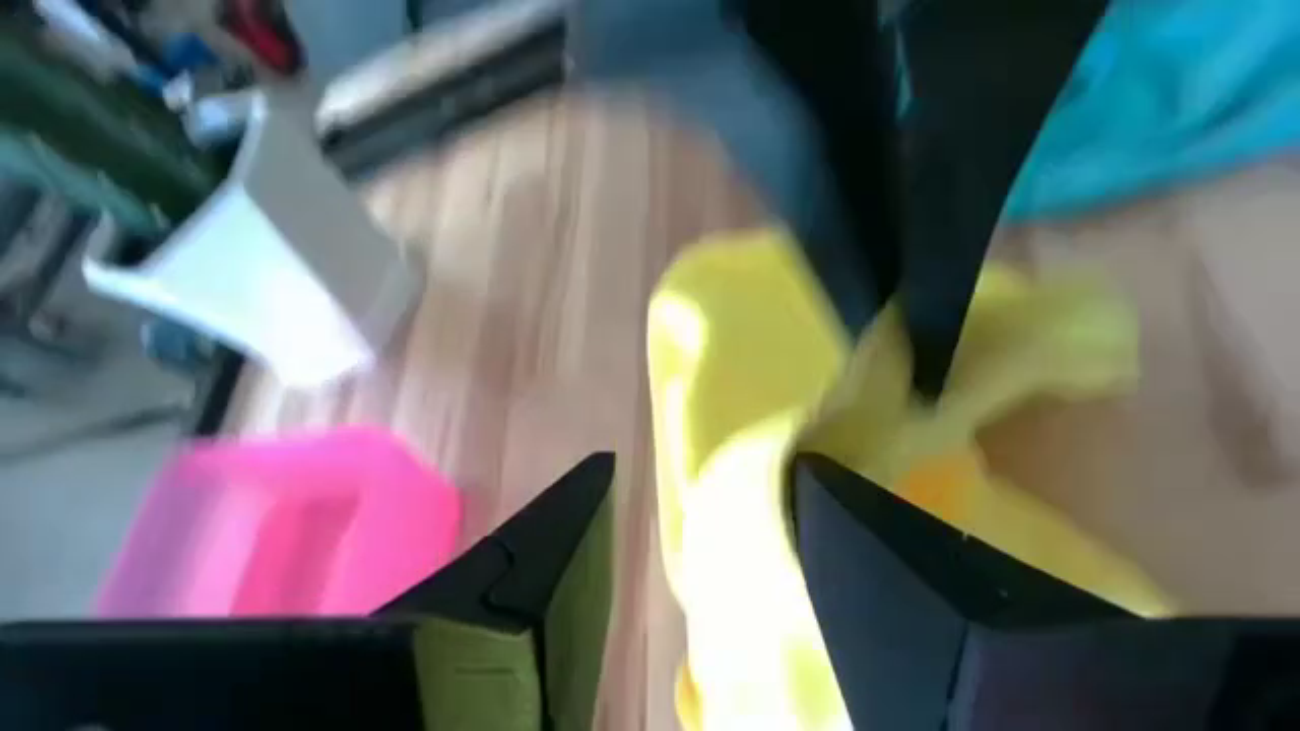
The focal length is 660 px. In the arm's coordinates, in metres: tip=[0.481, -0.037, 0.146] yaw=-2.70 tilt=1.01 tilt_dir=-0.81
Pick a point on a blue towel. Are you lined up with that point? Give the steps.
Blue towel: at (1175, 110)
Where the gripper would land if it went straight down: (887, 647)
Gap right in the image ≈ 0.151 m
Gap up in the image ≈ 0.186 m
Image right, in the arm's axes = (cos(yaw), sin(yaw)) = (cos(-2.70), sin(-2.70)) = (-0.904, -0.427)
Image up, in the arm's axes = (-sin(yaw), cos(yaw)) = (0.427, -0.904)
Move = gap right · image right + gap up · image up = 0.151 · (-0.904, -0.427) + 0.186 · (0.427, -0.904) = (-0.057, -0.233) m
Target = tip + move = (0.481, -0.037) + (-0.057, -0.233) = (0.424, -0.270) m
Length of the move = √((-0.057)² + (-0.233)²) = 0.240 m
Lined up (within 0.02 m)? 0.240 ≥ 0.02, so no
